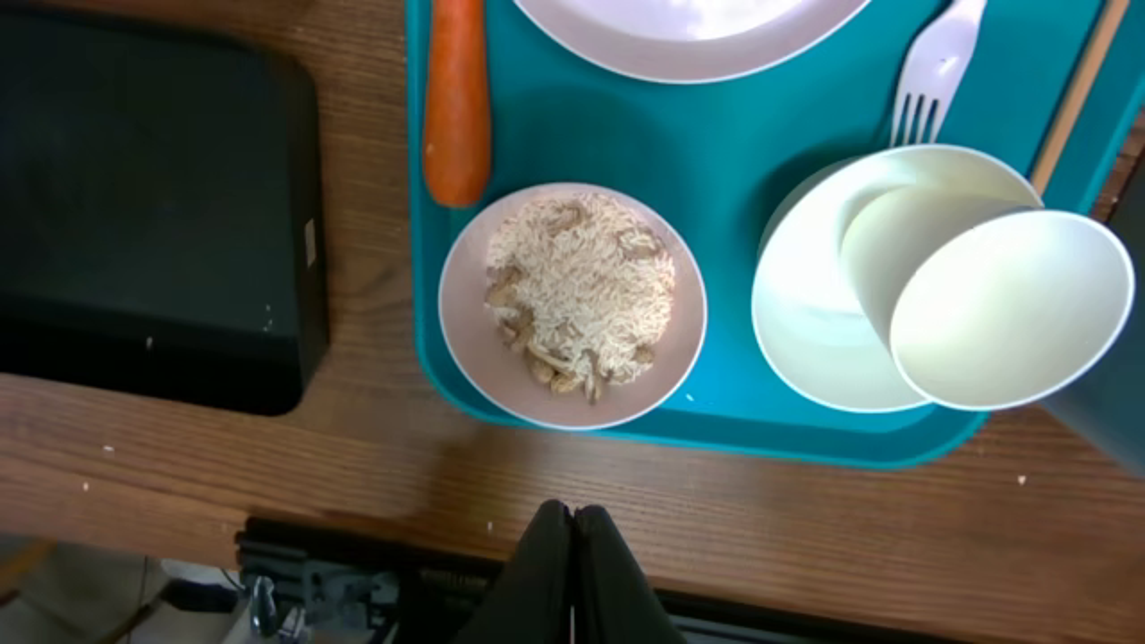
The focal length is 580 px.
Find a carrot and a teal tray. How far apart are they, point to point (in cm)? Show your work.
Carrot: at (458, 127), depth ≈ 24.7 cm
Teal tray: at (705, 149), depth ≈ 26.8 cm
Offset across the image ≈ 11.0 cm
Depth offset = 26.8 - 24.7 = 2.1 cm
Straight-line distance = sqrt(offset across the image^2 + depth offset^2) = sqrt(11.0^2 + 2.1^2) = 11.2 cm
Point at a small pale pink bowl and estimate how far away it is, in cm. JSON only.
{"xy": [494, 369], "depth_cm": 28.7}
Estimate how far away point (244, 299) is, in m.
0.32
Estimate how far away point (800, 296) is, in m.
0.29
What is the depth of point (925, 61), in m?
0.24
